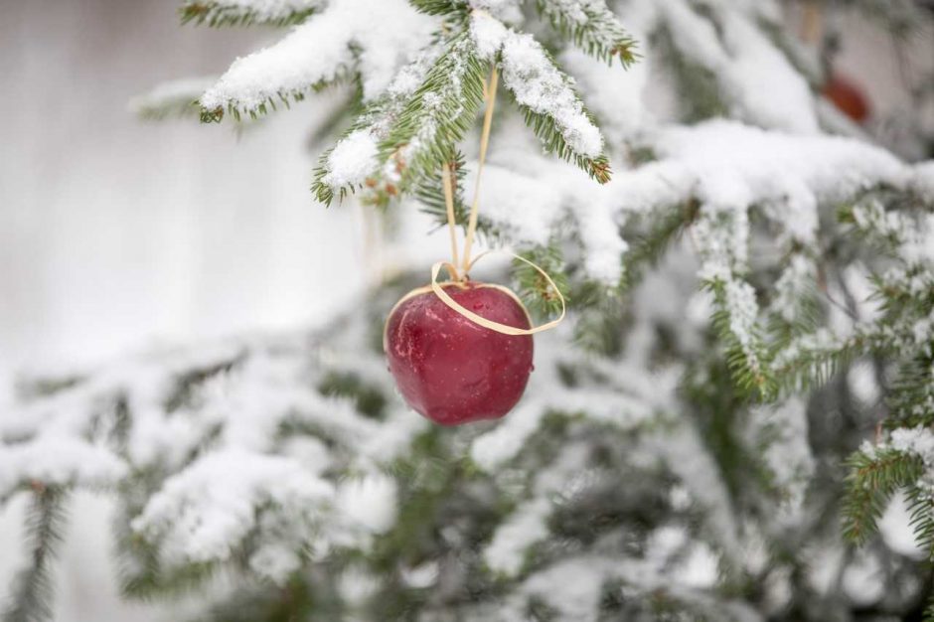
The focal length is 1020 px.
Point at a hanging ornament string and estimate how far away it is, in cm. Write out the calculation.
Pixel: (471, 233)
Edges: (491, 329), (493, 67)
Span in pixels = √((493 - 491)² + (329 - 67)²) = 262 px
Physical span ≈ 12.7 cm
Distance = focal length · physical span / span in pixels = 1020 · 12.7 / 262 = 49.4 cm
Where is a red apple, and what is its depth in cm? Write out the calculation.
Pixel: (458, 353)
Edges: (387, 329), (528, 377)
Span in pixels = √((528 - 387)² + (377 - 329)²) = 149 px
Physical span ≈ 7.3 cm
Distance = focal length · physical span / span in pixels = 1020 · 7.3 / 149 = 50.0 cm
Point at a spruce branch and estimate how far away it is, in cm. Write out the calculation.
Pixel: (411, 125)
Edges: (324, 203), (479, 58)
Span in pixels = √((479 - 324)² + (203 - 58)²) = 212 px
Physical span ≈ 9.0 cm
Distance = focal length · physical span / span in pixels = 1020 · 9.0 / 212 = 43.3 cm
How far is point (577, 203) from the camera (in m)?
0.571
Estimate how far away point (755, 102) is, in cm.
69.4
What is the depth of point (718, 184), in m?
0.581
